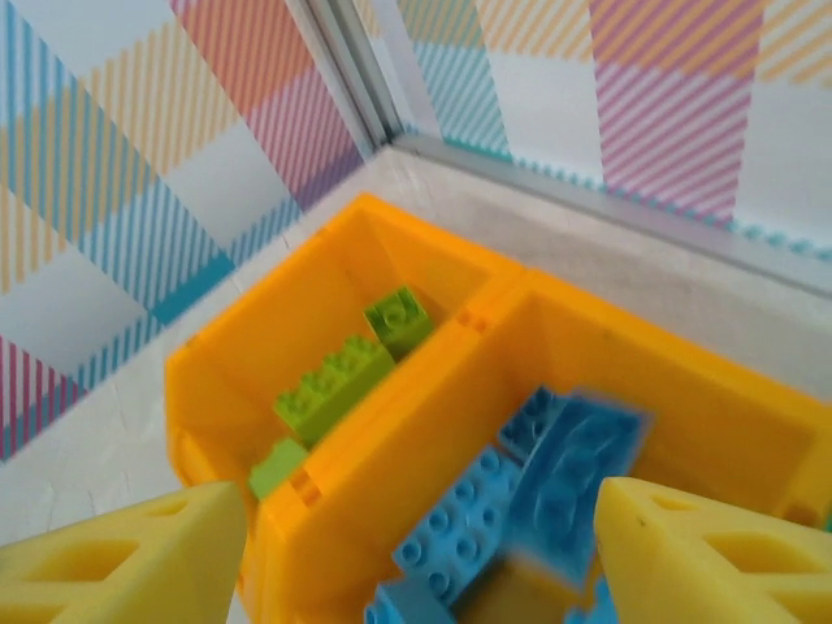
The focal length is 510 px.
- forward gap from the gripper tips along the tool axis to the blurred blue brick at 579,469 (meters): 0.071
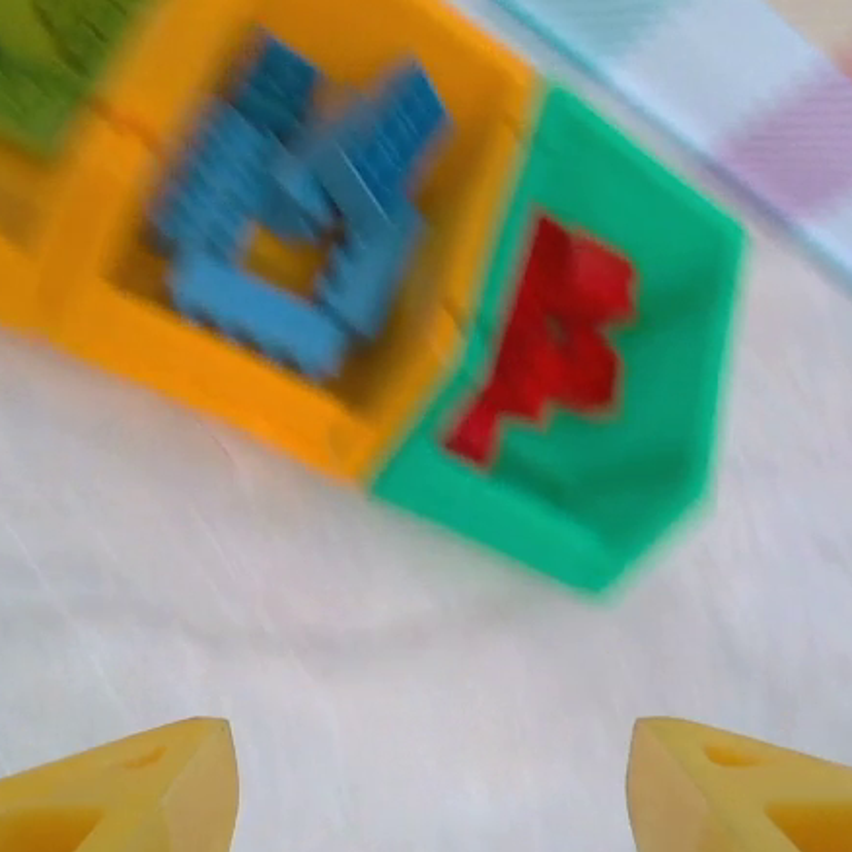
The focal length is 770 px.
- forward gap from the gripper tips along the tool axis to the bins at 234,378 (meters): 0.183
